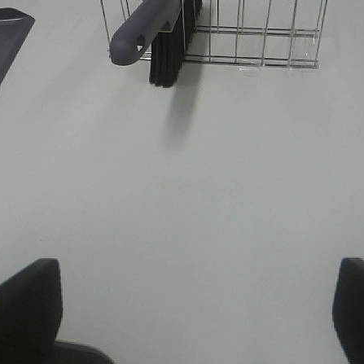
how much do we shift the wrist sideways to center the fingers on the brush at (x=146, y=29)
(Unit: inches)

left by 1.7

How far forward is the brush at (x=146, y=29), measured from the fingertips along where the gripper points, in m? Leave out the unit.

0.332

